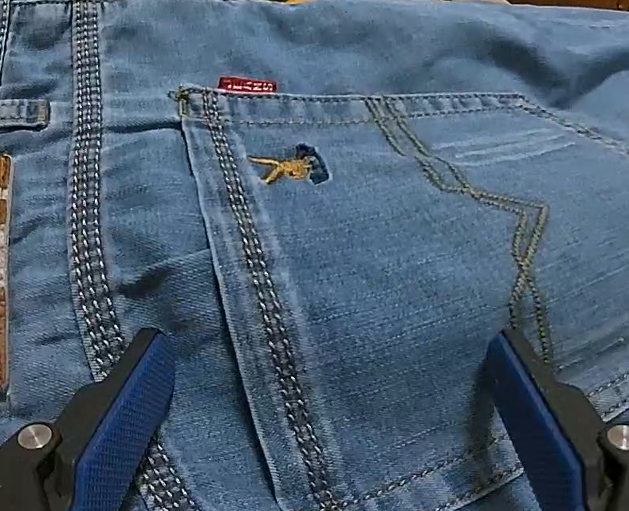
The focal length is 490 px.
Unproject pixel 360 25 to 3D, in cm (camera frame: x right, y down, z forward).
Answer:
(1.8, -8.9, 17.7)

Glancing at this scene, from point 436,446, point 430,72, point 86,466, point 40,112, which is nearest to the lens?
point 86,466

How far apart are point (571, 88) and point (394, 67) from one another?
8.9cm

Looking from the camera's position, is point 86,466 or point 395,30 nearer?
point 86,466

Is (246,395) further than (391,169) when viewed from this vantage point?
No

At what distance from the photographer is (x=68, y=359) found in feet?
0.332

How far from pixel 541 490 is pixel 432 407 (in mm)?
36

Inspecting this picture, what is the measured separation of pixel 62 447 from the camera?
0.071 m

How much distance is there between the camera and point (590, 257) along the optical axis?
0.128 meters

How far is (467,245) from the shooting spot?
12.9 cm

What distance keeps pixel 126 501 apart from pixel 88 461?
0.080ft

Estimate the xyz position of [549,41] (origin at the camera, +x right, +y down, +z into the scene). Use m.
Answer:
(0.109, -0.097, 0.194)

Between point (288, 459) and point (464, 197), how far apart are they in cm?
8.8

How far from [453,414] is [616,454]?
4.6 centimetres

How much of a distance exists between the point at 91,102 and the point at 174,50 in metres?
0.037

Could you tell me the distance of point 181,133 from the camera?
14.1 cm

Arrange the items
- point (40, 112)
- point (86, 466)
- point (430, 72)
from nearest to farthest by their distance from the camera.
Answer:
point (86, 466)
point (40, 112)
point (430, 72)

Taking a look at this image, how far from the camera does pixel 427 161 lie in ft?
0.487

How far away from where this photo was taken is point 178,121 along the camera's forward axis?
0.143 meters

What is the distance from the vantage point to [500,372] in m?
0.103

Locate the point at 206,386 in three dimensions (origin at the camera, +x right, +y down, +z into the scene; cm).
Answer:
(-2.4, 3.0, 10.7)

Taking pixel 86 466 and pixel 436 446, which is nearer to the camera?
pixel 86 466

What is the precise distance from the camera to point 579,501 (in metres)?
0.063
